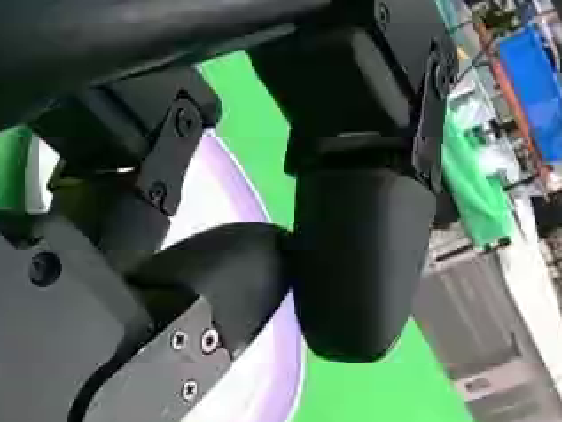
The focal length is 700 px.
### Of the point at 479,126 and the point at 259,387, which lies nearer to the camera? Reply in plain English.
The nearer to the camera, of the point at 479,126 and the point at 259,387, is the point at 259,387.

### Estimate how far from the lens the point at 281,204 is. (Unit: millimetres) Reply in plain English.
Measured from the camera, the point at 281,204 is 542 millimetres away.

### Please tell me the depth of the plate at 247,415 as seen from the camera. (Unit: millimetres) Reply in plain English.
The range from the camera to the plate at 247,415 is 353 millimetres.

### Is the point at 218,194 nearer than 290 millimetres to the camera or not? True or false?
false

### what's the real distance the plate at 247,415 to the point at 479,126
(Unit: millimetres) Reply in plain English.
A string stretched from the plate at 247,415 to the point at 479,126 would measure 1065 millimetres.

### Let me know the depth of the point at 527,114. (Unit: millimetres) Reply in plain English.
The point at 527,114 lies at roughly 1297 millimetres from the camera.

